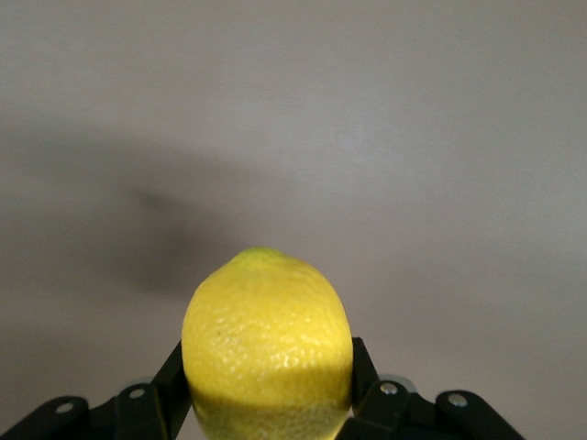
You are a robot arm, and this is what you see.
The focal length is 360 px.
How much deeper does the spot at <394, 135> sit in the image than the yellow lemon at <267, 339> (centimeters)? Just the number. -> 20.5
How much deeper does the spot at <69, 189> sit in the image than the spot at <339, 334> (centimeters)? Just the number. -> 16.1
How much deeper does the spot at <517, 266> sit in the image than the spot at <50, 188> (centimeters)? Just the number. -> 7.1
How much deeper does the spot at <229, 221> sit in the image than the spot at <331, 401> (centimeters)? Just the number. -> 19.4
